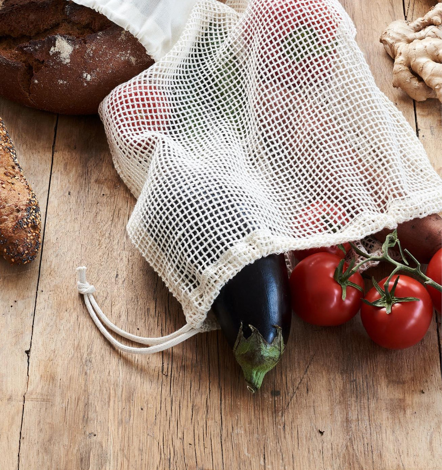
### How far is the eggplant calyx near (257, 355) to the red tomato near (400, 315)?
approx 5.4 inches

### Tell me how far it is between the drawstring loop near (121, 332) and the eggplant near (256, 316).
About 5.6 inches.

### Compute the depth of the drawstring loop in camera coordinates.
30.7 inches.

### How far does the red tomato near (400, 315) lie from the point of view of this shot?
The depth is 28.8 inches.

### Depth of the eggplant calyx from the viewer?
Close to 28.3 inches.

